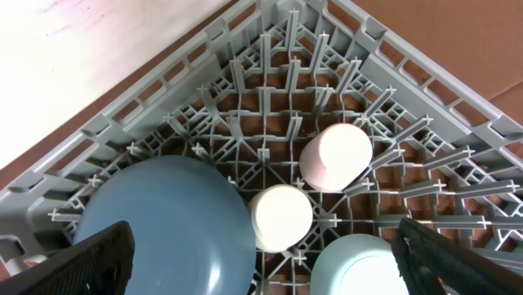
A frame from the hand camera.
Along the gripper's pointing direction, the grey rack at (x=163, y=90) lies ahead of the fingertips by 279 mm.
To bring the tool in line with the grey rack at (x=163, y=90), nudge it left.
